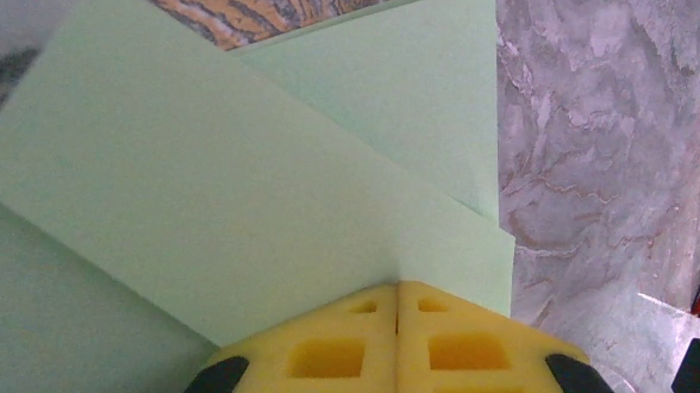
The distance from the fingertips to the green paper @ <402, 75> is 5 cm.
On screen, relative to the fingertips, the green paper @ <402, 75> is higher.
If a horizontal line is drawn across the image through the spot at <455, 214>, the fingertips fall below it.
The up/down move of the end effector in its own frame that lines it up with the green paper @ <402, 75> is 5 cm up.
